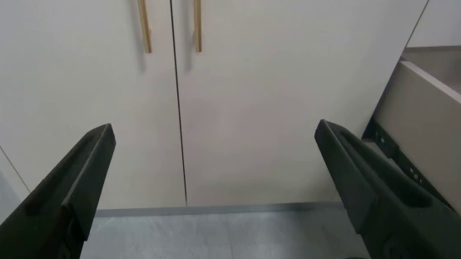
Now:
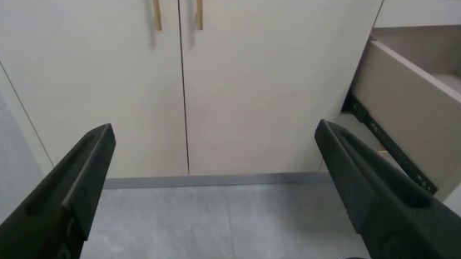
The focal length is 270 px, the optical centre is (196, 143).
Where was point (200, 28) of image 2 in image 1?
[198, 50]
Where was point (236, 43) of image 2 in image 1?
[242, 65]
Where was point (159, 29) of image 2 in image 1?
[149, 51]
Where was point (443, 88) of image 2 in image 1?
out of view
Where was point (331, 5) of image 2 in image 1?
[358, 21]
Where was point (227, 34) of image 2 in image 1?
[231, 55]
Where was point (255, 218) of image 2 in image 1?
[261, 253]
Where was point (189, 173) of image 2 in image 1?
[187, 204]
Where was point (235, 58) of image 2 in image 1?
[240, 82]
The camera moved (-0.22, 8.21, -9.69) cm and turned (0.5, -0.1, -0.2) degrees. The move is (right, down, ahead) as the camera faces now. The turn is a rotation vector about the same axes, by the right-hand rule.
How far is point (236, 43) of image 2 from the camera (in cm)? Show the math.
Match in image 1: (242, 65)
Lens distortion: small
With the camera's turn undone = (242, 65) rotated by (-0.5, 0.1, 0.2) degrees = (243, 68)
Shift in y = 68 - 43 = 25 px
Pixels from centre = 68 - 143 = -75 px
Depth = (focal length × move down - pixels from centre × move ahead) / shift = (270 × 8.21 - (-75) × (-9.69)) / 25 = (2216.7 - 726.75) / 25 = 1489.95 / 25 = 59.6 cm
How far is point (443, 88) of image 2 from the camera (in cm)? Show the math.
Match in image 1: out of view, so can't triangulate
Depth ≈ 44.5 cm
